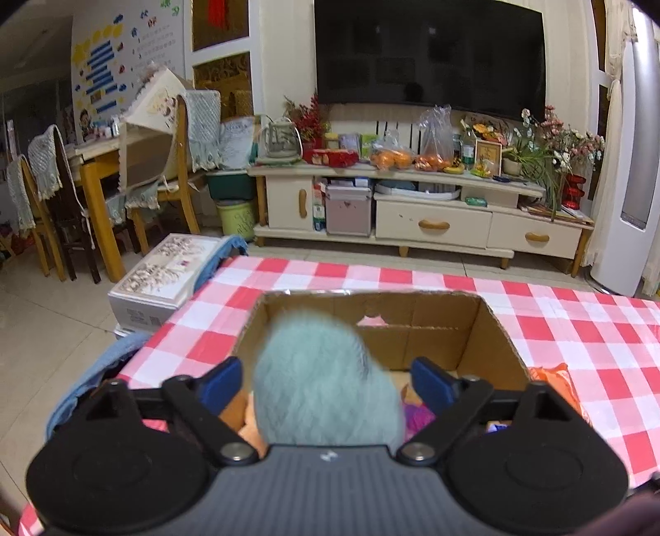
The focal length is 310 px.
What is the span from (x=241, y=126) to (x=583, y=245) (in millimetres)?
1867

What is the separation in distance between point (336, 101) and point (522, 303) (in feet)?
4.304

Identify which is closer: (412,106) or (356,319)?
(356,319)

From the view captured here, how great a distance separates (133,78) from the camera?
137.0 cm

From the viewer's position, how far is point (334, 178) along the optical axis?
1.318 metres

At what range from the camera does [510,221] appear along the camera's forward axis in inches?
46.80

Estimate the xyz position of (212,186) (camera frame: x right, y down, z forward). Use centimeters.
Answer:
(-61.1, -54.2, 147.0)

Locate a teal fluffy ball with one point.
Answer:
[326, 384]

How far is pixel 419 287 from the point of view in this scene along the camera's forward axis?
1.501ft

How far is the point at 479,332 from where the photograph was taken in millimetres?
258

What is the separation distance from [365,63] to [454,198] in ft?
2.524

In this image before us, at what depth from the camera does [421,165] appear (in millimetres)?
1190

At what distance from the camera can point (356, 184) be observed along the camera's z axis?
4.165 feet

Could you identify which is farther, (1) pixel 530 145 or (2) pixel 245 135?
(2) pixel 245 135

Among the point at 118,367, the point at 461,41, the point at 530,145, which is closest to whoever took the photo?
the point at 118,367

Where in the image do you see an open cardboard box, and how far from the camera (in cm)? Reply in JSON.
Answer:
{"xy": [371, 295], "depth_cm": 27.3}

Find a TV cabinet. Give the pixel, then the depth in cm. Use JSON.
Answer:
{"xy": [413, 206], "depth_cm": 125.6}

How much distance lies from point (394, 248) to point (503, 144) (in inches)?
30.83

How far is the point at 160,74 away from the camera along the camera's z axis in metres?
0.965

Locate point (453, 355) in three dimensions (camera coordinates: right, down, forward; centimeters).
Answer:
(12.8, 6.6, 29.6)
